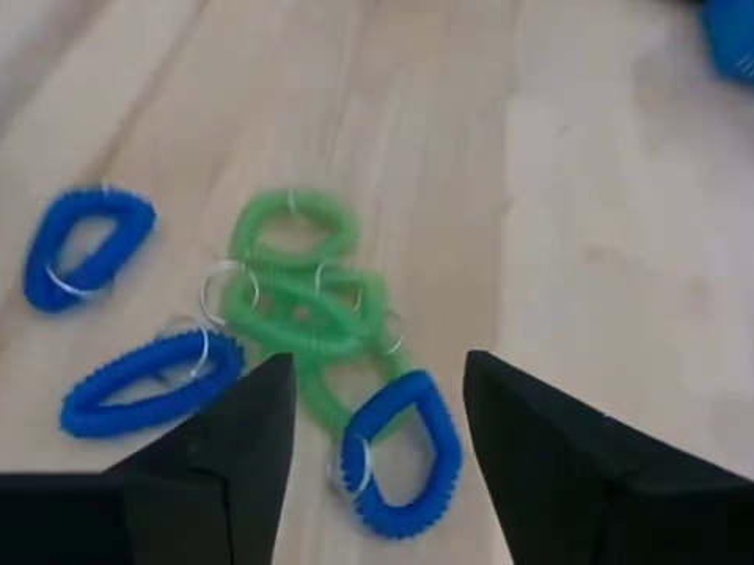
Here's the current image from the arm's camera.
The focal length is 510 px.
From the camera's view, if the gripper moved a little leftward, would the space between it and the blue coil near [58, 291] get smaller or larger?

Smaller

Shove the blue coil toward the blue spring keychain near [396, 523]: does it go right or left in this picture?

Right

